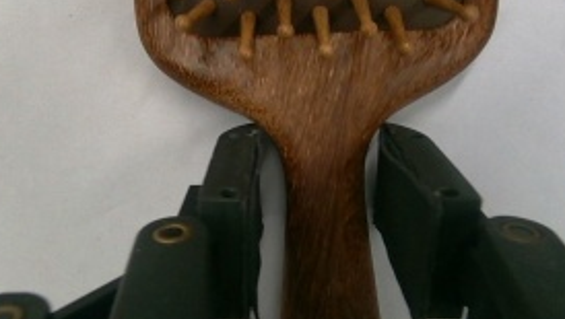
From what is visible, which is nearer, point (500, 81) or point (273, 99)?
point (273, 99)

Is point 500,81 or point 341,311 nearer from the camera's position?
point 341,311

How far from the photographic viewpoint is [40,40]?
110 mm

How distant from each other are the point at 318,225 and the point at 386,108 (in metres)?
0.026

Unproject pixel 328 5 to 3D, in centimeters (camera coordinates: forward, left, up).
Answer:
(8.1, -0.9, 2.8)

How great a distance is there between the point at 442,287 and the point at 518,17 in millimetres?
77

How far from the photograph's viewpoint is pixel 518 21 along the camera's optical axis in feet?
0.368

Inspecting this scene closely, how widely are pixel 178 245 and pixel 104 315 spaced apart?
15 millimetres

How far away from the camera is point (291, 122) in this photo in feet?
0.277

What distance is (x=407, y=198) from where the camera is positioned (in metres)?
0.078

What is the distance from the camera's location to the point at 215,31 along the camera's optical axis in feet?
0.274

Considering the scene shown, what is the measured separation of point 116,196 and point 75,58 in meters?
0.036

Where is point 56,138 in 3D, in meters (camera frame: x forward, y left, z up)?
(0.109, 0.056, 0.005)

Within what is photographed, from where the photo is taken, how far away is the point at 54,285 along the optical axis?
107mm

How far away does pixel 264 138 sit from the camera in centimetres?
9.6

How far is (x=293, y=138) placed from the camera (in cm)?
8.5
